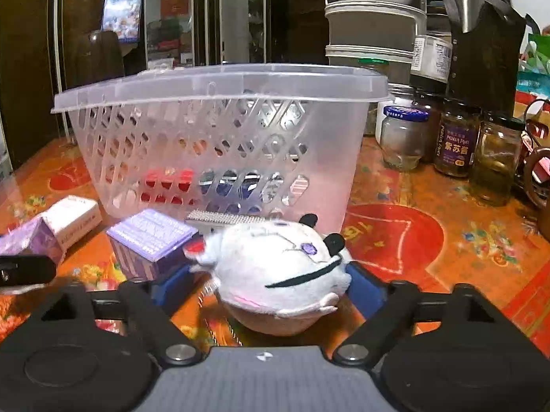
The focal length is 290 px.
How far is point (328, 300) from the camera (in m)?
0.114
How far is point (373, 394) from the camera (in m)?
0.043
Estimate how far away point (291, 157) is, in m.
0.180
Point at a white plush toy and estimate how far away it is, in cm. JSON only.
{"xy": [280, 272], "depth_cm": 11.4}
